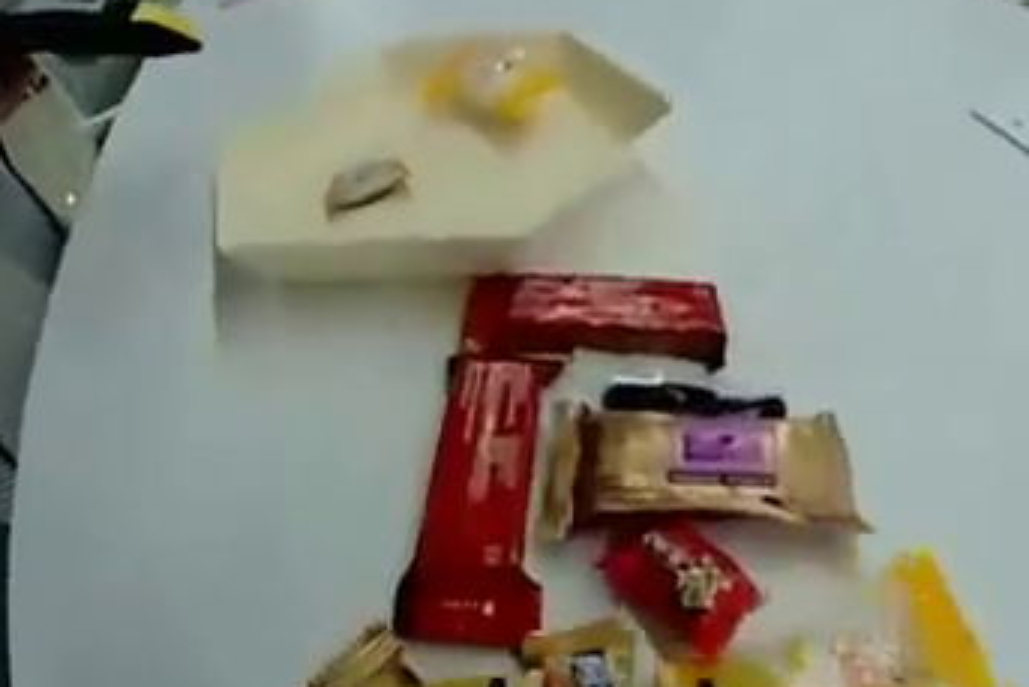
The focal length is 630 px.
For a narrow frame that holds only half the photo, right or left, which half should go in so the small snack at <670, 571> is included?
1: left
2: right
Answer: 2
Which would be the incorrect pick if the instruction was 'take the one on the left in this view', the red packet at <463, 592> or the small snack at <670, 571>?
1: the red packet
2: the small snack
Answer: 2
